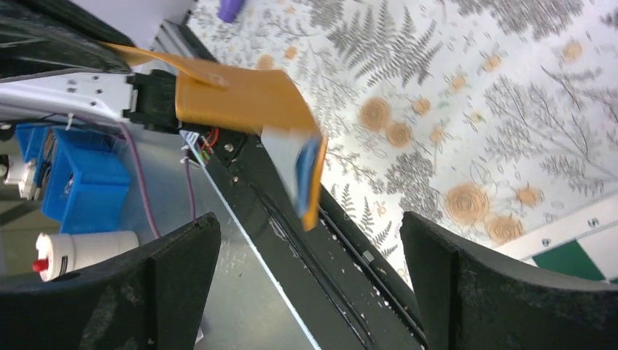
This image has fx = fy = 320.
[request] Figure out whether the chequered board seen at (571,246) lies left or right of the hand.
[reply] right
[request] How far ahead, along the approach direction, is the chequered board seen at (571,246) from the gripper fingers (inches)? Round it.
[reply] 2 in
